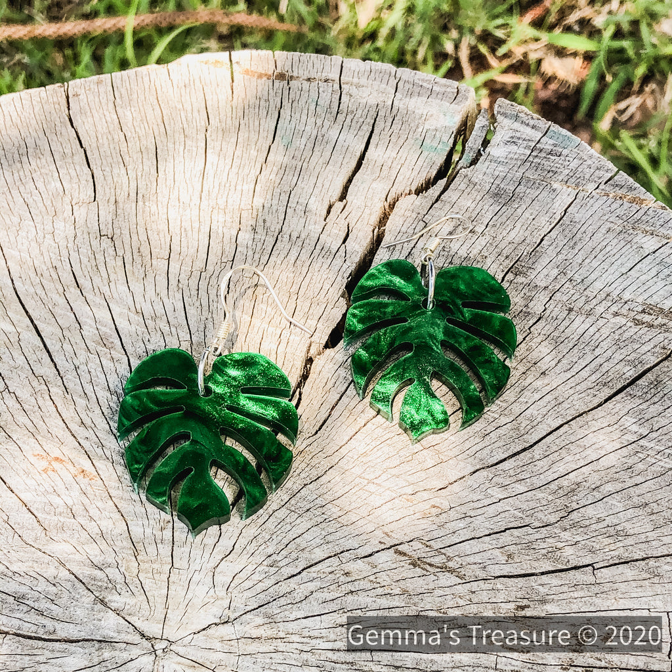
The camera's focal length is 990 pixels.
Input: width of the monstera leaf charm seen at (428, 340)? Measure in centimetres.
Output: 3.8 centimetres
Input: Determine the physical width of the green monstera leaf earring seen at (206, 425). Measure in centimetres.
Output: 3.6 centimetres
Input: Work out how far the monstera leaf charm seen at (428, 340) is from the camera's viewpoint. Measure in centimetres.
Output: 21.6 centimetres
